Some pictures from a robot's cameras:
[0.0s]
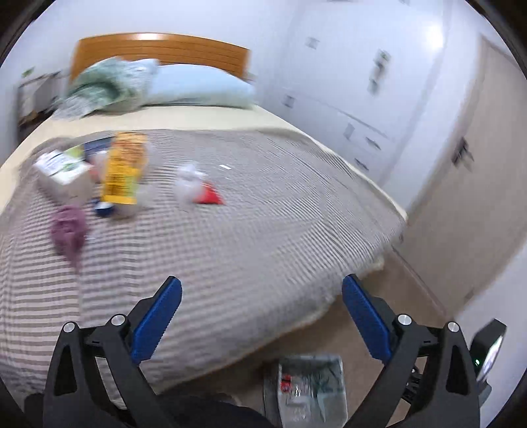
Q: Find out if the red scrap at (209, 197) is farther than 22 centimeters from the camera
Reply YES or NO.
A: YES
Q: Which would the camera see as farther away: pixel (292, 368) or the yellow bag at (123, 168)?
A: When pixel (292, 368) and the yellow bag at (123, 168) are compared by camera distance, the farther is pixel (292, 368).
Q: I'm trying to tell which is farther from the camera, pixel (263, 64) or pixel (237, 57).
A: Of the two, pixel (263, 64) and pixel (237, 57), the farther is pixel (263, 64).
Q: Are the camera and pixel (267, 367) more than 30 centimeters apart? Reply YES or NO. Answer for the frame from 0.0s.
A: YES
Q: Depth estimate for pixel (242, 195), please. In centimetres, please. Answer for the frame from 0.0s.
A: The depth at pixel (242, 195) is 47.4 centimeters.
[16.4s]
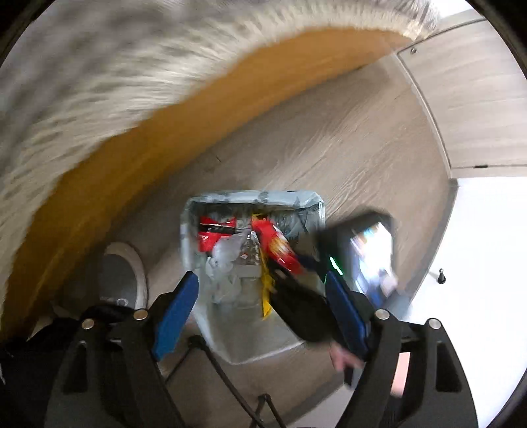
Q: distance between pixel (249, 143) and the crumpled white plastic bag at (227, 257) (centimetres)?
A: The vector from pixel (249, 143) to the crumpled white plastic bag at (227, 257) has a length of 26.5 centimeters.
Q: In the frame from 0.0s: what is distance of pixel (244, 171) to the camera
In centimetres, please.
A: The estimated depth of pixel (244, 171) from the camera is 57.5 centimeters.
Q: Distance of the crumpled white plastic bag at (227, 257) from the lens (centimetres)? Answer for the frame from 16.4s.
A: In camera coordinates, the crumpled white plastic bag at (227, 257) has a depth of 38.3 centimeters.
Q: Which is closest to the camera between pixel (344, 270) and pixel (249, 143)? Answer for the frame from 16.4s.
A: Of pixel (344, 270) and pixel (249, 143), the lower depth value goes to pixel (344, 270).
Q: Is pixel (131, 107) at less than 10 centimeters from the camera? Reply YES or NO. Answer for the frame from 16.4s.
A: YES
